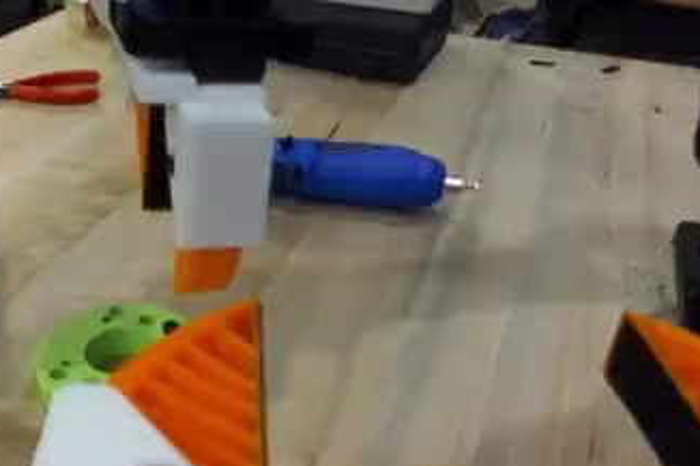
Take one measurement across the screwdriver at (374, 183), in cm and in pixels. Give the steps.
Physical size ≈ 4.4 cm
Opposite edges: (373, 206), (378, 144)
Size in pixels = √((378 - 373)² + (206 - 144)²) = 62 px
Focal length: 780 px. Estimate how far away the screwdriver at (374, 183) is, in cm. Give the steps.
Distance = focal length · physical size / size in pixels = 780 · 4.4 / 62 = 55.4 cm
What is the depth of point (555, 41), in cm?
160.8
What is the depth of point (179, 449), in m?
0.144
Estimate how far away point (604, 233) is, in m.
0.562
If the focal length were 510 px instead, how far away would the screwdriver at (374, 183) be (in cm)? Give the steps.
Distance = focal length · physical size / size in pixels = 510 · 4.4 / 62 = 36.2 cm
